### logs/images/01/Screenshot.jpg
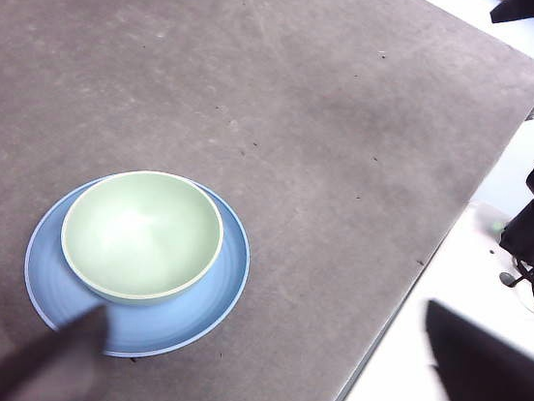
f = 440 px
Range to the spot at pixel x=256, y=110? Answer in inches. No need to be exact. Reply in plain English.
The spot at pixel x=256, y=110 sits about 24 inches away.

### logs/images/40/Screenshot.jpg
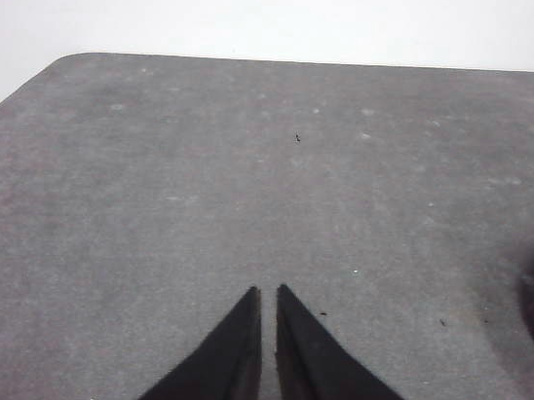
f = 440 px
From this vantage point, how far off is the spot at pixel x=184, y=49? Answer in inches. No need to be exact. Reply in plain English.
Approximately 28 inches.

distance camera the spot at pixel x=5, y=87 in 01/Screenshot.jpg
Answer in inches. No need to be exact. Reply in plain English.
It's 22 inches away.

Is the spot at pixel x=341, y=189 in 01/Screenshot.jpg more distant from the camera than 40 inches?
No.

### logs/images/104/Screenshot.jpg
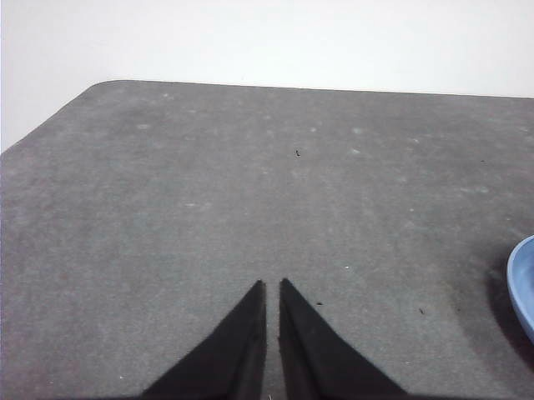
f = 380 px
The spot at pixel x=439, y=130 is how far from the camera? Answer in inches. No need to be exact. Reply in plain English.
I'd estimate 23 inches.

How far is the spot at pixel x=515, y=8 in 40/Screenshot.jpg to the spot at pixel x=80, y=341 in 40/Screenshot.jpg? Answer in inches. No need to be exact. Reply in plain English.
Just about 29 inches.

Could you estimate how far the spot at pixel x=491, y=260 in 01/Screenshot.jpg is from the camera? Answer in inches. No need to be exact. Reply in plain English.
20 inches, roughly.

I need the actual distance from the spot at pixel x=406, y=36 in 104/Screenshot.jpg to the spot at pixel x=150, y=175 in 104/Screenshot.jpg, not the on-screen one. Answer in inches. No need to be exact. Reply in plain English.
roughly 21 inches

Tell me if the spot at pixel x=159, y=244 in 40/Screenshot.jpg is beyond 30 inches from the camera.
No.

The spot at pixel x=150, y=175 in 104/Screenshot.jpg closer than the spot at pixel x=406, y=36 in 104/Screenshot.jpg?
Yes.

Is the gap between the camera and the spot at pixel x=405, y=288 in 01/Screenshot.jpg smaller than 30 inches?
Yes.

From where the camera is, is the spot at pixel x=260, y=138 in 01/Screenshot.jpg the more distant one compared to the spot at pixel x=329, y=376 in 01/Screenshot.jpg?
Yes.

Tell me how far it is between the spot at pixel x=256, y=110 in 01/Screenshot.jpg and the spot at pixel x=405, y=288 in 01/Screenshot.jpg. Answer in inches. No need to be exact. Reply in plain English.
Around 12 inches.

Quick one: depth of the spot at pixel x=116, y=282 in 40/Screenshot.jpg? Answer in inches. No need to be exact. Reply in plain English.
The camera is 12 inches from the spot at pixel x=116, y=282 in 40/Screenshot.jpg.

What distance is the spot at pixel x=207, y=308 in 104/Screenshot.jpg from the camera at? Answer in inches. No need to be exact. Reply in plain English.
Depth: 11 inches.

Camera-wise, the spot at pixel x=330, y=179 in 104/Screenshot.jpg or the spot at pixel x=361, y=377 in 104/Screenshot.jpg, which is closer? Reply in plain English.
It looks like the spot at pixel x=361, y=377 in 104/Screenshot.jpg is nearer.

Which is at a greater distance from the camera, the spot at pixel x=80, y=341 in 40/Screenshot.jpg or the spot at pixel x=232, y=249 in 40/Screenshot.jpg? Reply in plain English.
Farther: the spot at pixel x=232, y=249 in 40/Screenshot.jpg

